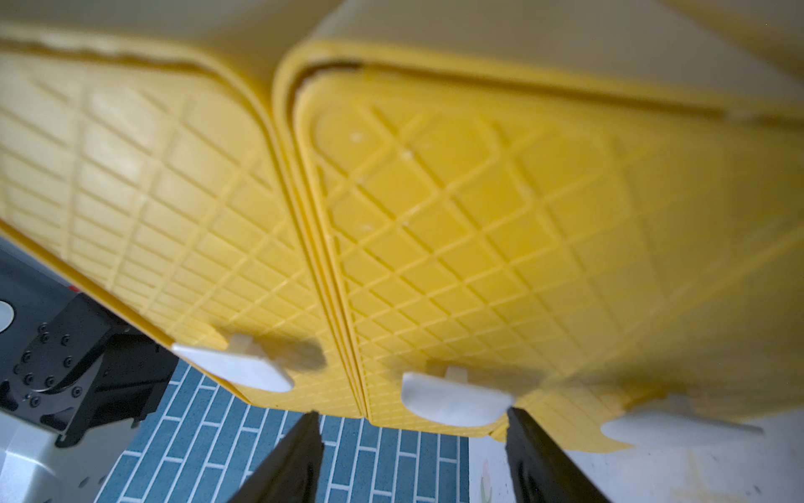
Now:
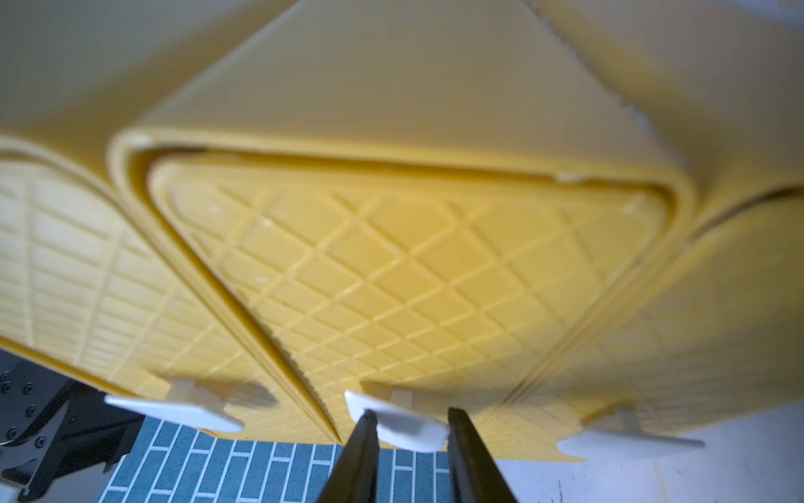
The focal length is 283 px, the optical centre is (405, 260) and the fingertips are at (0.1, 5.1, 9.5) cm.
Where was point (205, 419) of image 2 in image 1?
[262, 375]
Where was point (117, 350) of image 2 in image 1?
[191, 297]
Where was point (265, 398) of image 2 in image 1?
[315, 361]
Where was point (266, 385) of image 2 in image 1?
[323, 344]
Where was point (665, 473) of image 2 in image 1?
[699, 460]
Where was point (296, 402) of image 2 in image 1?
[345, 366]
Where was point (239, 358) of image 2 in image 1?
[310, 312]
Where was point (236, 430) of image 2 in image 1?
[283, 390]
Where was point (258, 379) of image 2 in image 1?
[318, 337]
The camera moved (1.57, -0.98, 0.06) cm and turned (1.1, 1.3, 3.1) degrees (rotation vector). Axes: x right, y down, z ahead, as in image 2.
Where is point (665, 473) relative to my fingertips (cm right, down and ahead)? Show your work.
Same point in image 1: (699, 460)
Lens distortion: small
With the camera's turn undone = (699, 460) rotated by (-1.1, -1.3, -3.1) degrees = (700, 447)
Parallax in x = 700 - 665 = 35 px
Pixels from centre = 700 - 405 = 295 px
Depth = (focal length * move right - pixels from centre * move ahead) / parallax = (283 * 1.57 - 295 * 0.06) / 35 = (444.31 - 17.7) / 35 = 426.61 / 35 = 12.2 cm
Right of the camera ~ 11.3 cm
Down from the camera ~ 8.6 cm
From the fingertips = (right, down, depth) - fingertips = (11.3, 8.6, 12.2) - (0.1, 5.1, 9.5) = (11.2, 3.5, 2.7) cm
Between the fingers? no
